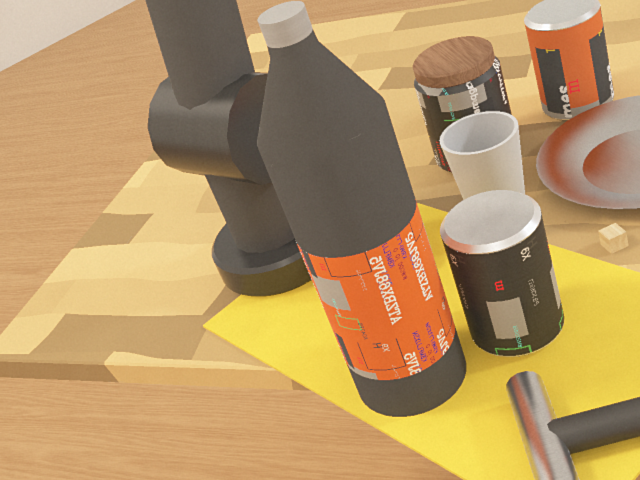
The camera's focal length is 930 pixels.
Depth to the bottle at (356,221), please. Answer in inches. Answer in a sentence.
The range from the camera to the bottle at (356,221) is 23.5 inches.
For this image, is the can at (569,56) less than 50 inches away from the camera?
yes
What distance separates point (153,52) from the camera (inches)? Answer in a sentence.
From the viewpoint of this photo, point (153,52) is 133.5 inches away.
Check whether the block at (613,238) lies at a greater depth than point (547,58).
no
